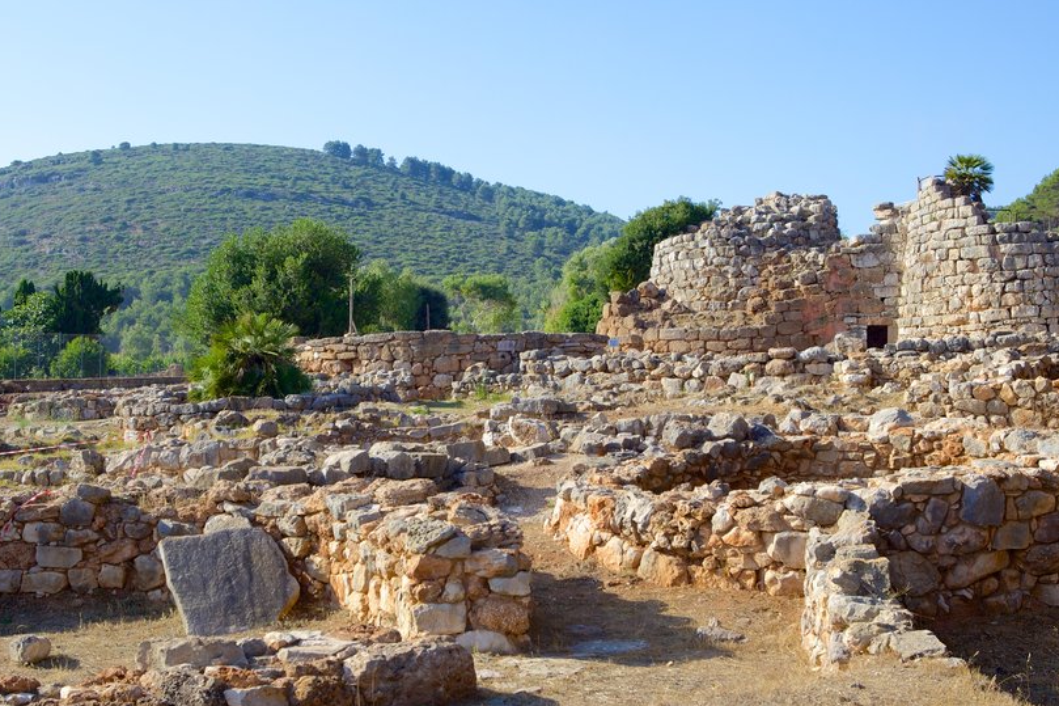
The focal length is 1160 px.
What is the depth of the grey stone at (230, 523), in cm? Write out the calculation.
Edges: (203, 528), (251, 522)
Actual size: about 34.2 cm
Size in pixels = sqrt((251 - 203)^2 + (528 - 522)^2) = 48 px
Depth = focal length * actual size / size in pixels = 1160 * 34.2 / 48 = 826.5 cm
